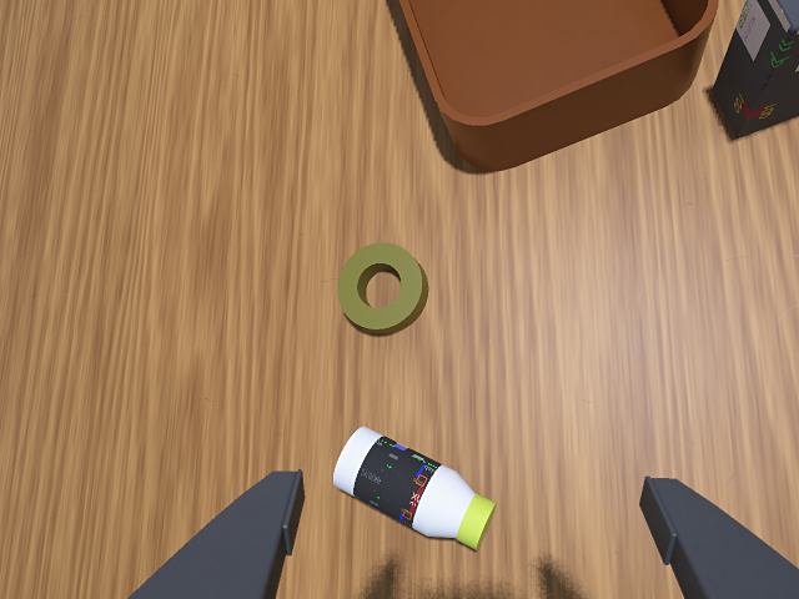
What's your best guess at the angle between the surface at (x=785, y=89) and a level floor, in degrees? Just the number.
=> 90
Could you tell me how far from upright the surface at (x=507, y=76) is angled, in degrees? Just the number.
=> 90
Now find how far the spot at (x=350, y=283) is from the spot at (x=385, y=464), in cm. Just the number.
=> 12.8
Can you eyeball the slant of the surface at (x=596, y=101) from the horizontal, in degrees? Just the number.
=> 90
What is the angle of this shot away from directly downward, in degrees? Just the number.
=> 20
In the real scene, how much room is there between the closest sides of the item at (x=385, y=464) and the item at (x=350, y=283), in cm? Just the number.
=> 6.5
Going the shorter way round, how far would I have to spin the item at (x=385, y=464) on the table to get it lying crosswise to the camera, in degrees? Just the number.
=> 25
